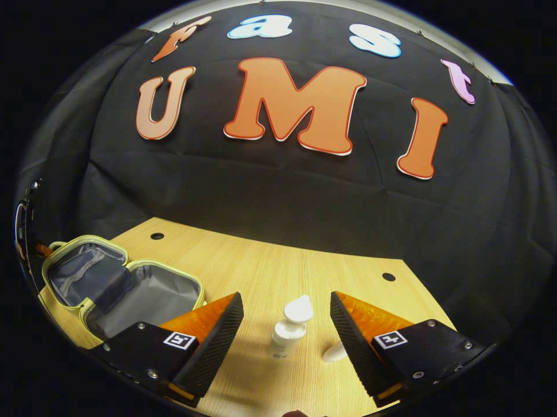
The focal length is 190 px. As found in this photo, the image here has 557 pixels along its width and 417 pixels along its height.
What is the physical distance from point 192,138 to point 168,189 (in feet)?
0.752

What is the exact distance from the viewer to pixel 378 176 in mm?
472

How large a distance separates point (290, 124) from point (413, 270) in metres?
0.805

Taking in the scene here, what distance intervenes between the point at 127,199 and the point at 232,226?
1.654ft

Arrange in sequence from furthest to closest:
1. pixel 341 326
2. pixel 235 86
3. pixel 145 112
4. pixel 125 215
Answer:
pixel 125 215, pixel 145 112, pixel 235 86, pixel 341 326

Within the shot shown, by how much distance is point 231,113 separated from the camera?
0.440 metres

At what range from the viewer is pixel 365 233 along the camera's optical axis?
1.876ft

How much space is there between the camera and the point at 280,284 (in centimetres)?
45.3

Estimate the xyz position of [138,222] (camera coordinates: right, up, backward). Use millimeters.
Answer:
(-575, -57, -608)

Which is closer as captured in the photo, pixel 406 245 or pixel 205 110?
pixel 205 110

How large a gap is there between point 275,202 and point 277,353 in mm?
447

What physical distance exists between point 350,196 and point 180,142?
549mm

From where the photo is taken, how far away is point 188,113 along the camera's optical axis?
0.446 metres

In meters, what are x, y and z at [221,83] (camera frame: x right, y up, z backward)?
(-0.167, 0.408, -0.398)

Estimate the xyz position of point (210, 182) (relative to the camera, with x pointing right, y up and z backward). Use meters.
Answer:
(-0.209, 0.093, -0.547)

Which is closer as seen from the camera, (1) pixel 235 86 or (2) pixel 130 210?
(1) pixel 235 86

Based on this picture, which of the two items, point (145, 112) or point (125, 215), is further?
point (125, 215)

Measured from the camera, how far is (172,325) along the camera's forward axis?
7.9 cm

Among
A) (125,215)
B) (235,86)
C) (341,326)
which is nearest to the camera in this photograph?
(341,326)

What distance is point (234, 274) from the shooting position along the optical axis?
459mm

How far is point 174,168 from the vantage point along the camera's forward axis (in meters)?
0.534

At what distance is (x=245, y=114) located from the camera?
436 mm
